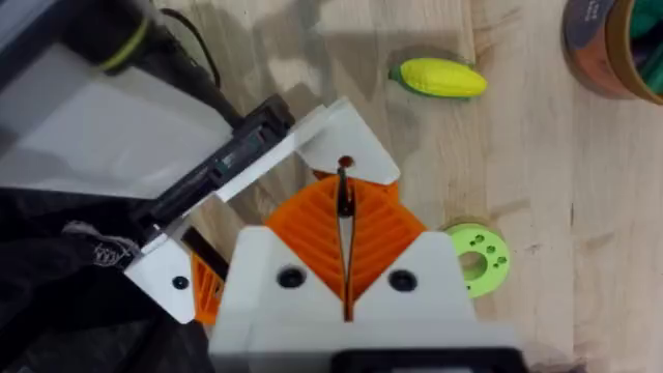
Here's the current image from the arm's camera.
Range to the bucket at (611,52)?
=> Roughly 27.9 centimetres.
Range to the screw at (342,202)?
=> Roughly 17.6 centimetres.
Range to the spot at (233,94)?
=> Roughly 36.6 centimetres.
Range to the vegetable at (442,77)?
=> Roughly 33.3 centimetres.
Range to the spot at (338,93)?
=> Roughly 36.7 centimetres.
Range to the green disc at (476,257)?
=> Roughly 41.9 centimetres.
